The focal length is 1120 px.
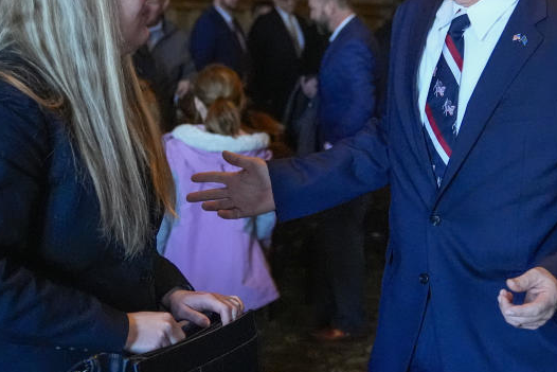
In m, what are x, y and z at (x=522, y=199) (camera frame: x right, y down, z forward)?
(0.52, 0.03, 2.39)

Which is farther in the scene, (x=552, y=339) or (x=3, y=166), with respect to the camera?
(x=552, y=339)

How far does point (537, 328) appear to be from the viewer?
225 centimetres

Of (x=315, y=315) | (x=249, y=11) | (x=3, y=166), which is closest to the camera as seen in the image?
(x=3, y=166)

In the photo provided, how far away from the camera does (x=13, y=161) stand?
1.80 m

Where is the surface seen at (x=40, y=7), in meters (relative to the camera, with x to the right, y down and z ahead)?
(-0.41, -0.30, 1.91)

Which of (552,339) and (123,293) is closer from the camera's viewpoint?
(123,293)

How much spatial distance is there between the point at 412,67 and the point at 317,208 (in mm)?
409

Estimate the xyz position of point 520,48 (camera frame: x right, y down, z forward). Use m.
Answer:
(0.53, -0.30, 2.41)

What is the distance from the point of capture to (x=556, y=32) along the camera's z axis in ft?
7.95

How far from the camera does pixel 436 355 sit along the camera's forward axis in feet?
8.26

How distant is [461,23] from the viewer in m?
2.54

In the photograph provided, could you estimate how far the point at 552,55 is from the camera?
240 cm

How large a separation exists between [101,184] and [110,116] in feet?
0.41

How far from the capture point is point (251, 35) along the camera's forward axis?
9.09m

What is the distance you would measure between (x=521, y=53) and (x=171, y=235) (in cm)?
307

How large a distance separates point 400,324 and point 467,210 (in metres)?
0.32

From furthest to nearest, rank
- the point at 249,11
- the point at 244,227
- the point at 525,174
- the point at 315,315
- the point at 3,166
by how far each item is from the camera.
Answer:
the point at 249,11 > the point at 315,315 > the point at 244,227 > the point at 525,174 > the point at 3,166

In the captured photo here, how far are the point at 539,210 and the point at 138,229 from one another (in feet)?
2.92

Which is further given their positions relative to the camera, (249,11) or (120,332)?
(249,11)

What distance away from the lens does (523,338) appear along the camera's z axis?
2.42m

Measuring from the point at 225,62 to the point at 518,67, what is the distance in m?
5.94

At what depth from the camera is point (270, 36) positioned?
29.3 feet
